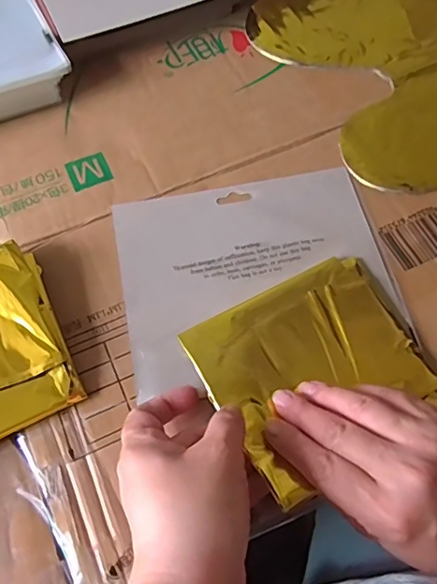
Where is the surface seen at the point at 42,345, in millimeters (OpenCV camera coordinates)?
(-119, 36, 354)

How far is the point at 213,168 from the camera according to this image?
438 millimetres

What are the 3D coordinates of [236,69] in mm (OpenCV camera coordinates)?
(17, -212, 494)

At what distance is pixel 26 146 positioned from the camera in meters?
0.455

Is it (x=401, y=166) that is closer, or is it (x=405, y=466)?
(x=405, y=466)

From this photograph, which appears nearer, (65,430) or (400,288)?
(65,430)

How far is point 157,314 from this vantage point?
0.373 meters

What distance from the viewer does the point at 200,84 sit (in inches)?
19.11

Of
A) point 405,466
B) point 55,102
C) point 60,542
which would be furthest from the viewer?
point 55,102

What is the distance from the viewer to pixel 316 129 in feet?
1.489

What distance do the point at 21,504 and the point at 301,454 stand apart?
0.586 feet

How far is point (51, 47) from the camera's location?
0.468 meters

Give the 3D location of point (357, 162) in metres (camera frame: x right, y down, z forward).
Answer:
(0.116, -0.107, 0.432)

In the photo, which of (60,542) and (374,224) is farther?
(374,224)

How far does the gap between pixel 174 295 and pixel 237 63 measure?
0.257 meters

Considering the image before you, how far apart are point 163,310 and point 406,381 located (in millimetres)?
172

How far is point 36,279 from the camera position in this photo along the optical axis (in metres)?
0.375

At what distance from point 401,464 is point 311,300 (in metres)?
0.133

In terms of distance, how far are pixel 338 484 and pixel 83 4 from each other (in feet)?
1.611

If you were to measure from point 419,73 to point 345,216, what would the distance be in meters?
0.170

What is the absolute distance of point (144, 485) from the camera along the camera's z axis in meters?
0.261

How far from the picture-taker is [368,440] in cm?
28.4

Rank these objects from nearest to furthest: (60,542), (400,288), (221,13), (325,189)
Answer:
(60,542), (400,288), (325,189), (221,13)
